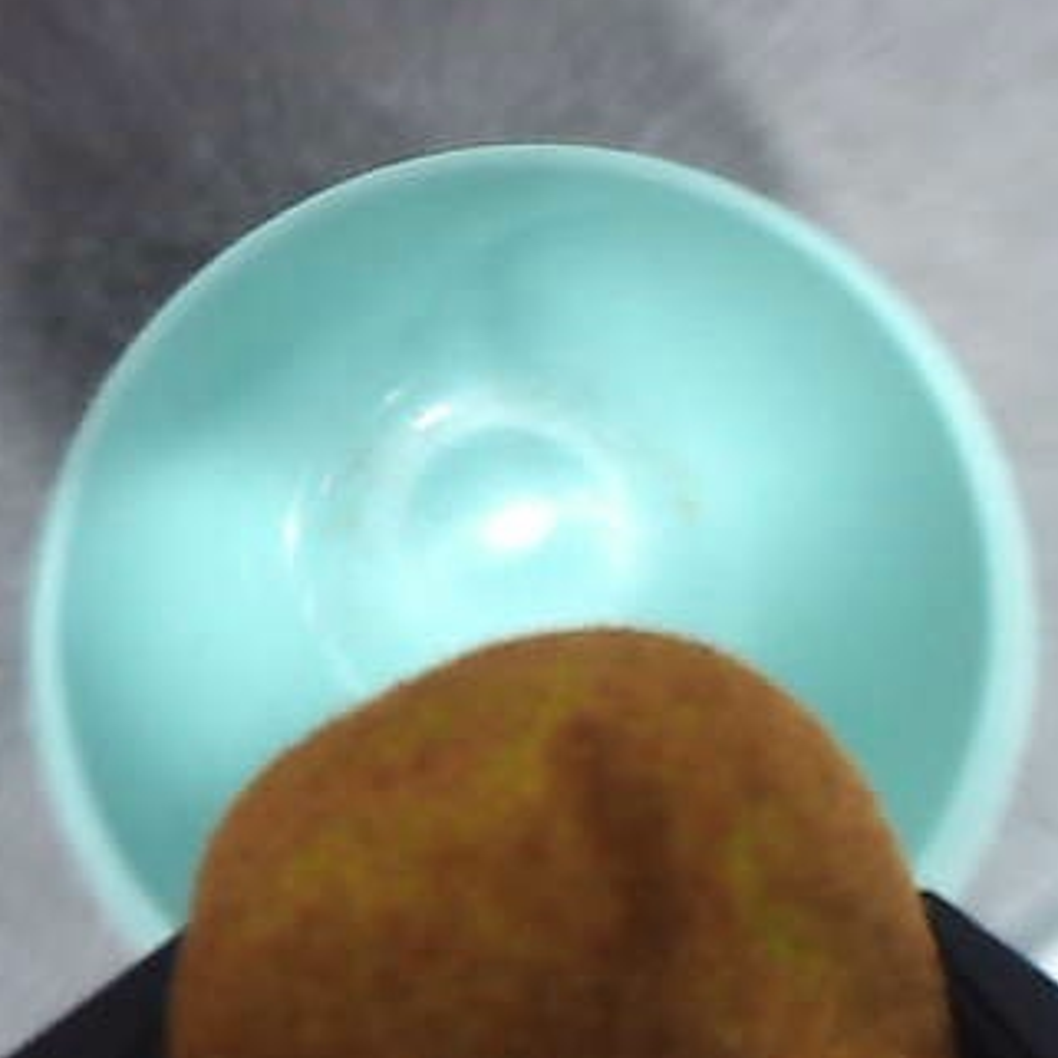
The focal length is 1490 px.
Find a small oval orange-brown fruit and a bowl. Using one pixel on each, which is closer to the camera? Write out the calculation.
Small oval orange-brown fruit: pixel (561, 1033), depth ≈ 8.8 cm
Bowl: pixel (502, 390), depth ≈ 22.8 cm
Compare the depths: 8.8 < 22.8
Closer: small oval orange-brown fruit
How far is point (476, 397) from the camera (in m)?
0.23
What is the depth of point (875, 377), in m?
0.19
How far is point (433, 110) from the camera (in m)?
0.22
